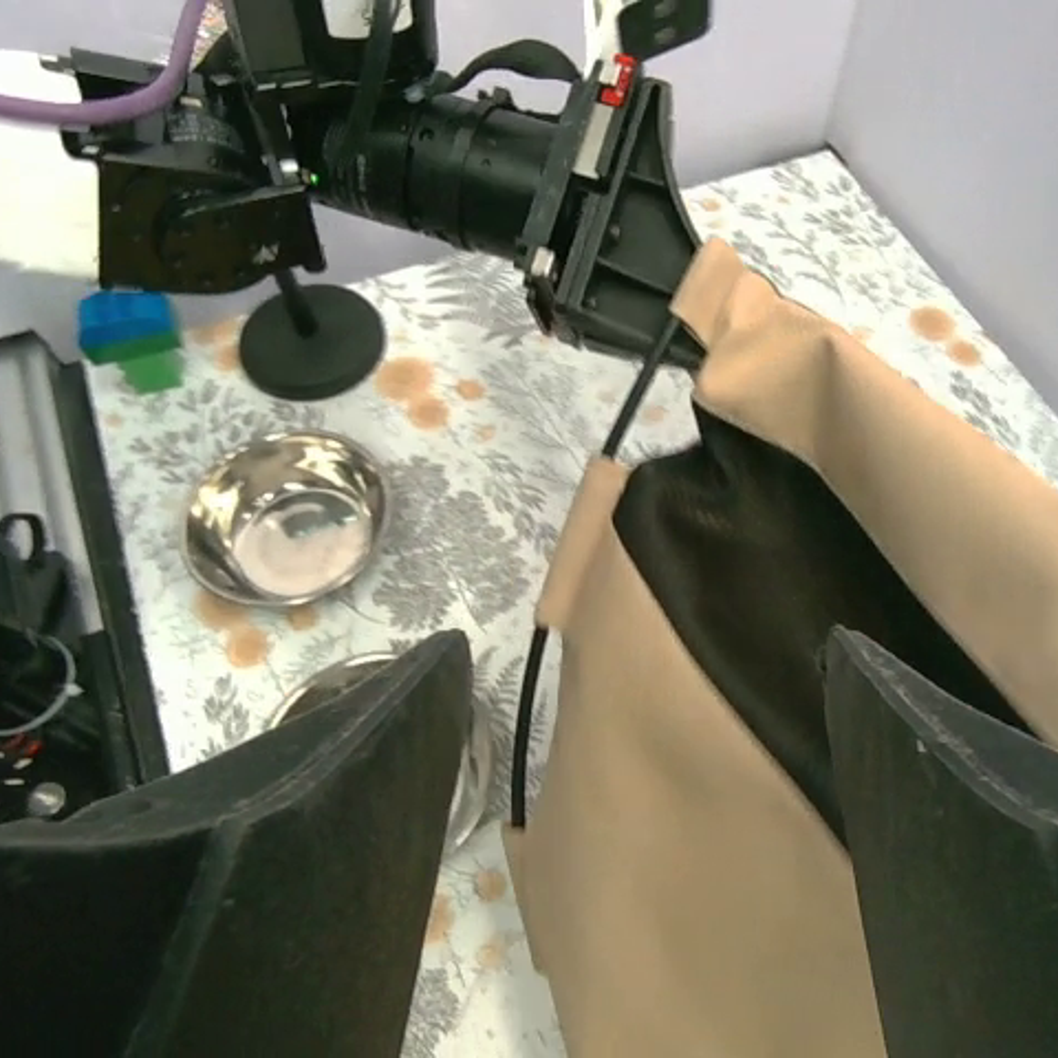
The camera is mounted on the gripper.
**Question:** How wide must the gripper open to fit around the steel bowl seen at (285,519)? (Unit: inches) A rough figure will do.
**Answer:** 5in

